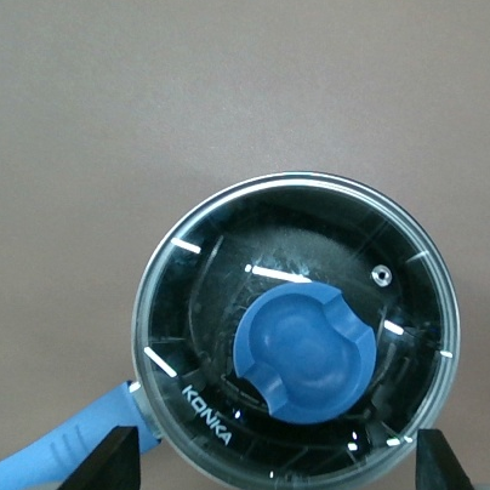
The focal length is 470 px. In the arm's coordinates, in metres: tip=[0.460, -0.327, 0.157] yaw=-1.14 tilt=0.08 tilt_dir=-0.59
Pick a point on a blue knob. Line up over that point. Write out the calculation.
Blue knob: at (303, 352)
Spot straight below the gripper: (279, 404)
Offset right in the picture: about 0.011 m
Offset up in the picture: about 0.020 m
Picture right, in the arm's axes = (cos(yaw), sin(yaw)) = (cos(-1.14), sin(-1.14)) = (0.418, -0.909)
Picture up, in the arm's axes = (-sin(yaw), cos(yaw)) = (0.909, 0.418)
Move = offset right * picture right + offset up * picture up = 0.011 * (0.418, -0.909) + 0.020 * (0.909, 0.418) = (0.023, -0.002) m
New position = tip + move = (0.460, -0.327) + (0.023, -0.002) = (0.483, -0.329) m
Length of the move = sqrt(0.023^2 + (-0.002)^2) = 0.023 m
Lined up before the move (within 0.02 m)? 0.023 >= 0.02, so no
